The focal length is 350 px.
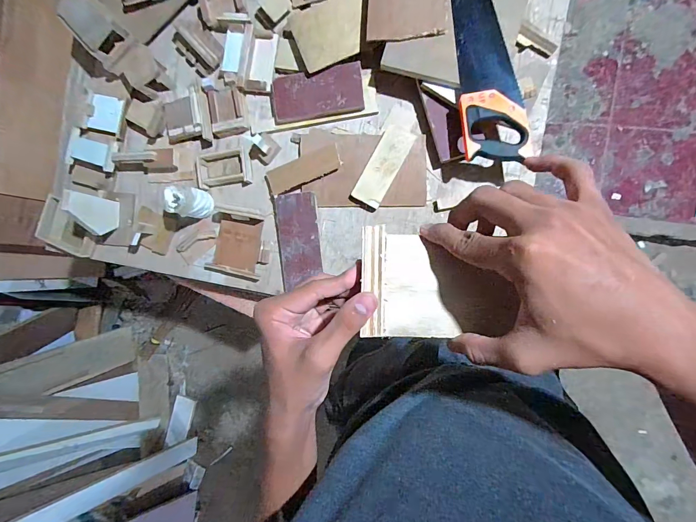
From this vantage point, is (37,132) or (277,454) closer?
(277,454)

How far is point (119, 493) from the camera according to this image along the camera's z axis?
1460mm

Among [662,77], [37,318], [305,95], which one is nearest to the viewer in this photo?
[305,95]

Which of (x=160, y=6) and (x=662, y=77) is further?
(x=662, y=77)

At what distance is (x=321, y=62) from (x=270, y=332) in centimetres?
65.3

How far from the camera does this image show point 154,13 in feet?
2.595

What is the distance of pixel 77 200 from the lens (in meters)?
0.727

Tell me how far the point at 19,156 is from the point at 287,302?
4.832 ft

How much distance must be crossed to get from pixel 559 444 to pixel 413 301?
7.43 inches

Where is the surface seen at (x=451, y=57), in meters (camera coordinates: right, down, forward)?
(0.197, -0.388, 0.656)

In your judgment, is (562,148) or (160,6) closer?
(160,6)

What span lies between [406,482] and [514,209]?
0.213 metres

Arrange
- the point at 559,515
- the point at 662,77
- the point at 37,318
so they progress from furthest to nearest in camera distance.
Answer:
the point at 37,318 → the point at 662,77 → the point at 559,515

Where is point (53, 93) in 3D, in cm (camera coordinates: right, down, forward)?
(-107.3, -61.1, 125.9)

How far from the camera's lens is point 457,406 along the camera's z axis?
336 millimetres

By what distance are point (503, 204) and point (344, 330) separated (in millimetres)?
140

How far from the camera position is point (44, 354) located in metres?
1.517

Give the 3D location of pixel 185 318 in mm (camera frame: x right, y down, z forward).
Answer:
(-788, 277, 1673)

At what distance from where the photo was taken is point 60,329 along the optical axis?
1.658 meters

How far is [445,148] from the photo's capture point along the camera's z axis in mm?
695

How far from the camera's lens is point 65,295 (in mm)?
1573

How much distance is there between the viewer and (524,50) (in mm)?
702

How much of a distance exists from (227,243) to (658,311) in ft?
2.432
